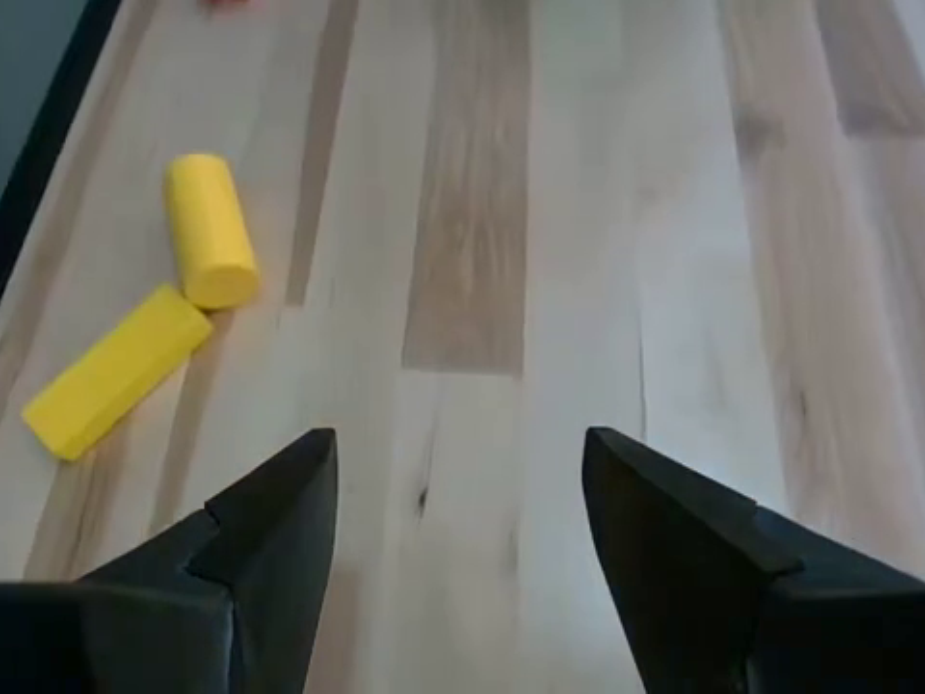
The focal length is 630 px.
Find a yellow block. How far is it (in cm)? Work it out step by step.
Location: (112, 376)
Edge pixels: (43, 440), (189, 305)
Apparent size = sqrt((189 - 43)^2 + (440 - 305)^2) = 199 px
True size: about 7.3 cm
Distance = focal length * true size / apparent size = 630 * 7.3 / 199 = 23.1 cm
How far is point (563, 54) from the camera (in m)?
0.30
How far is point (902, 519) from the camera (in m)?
0.20
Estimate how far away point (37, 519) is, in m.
0.23
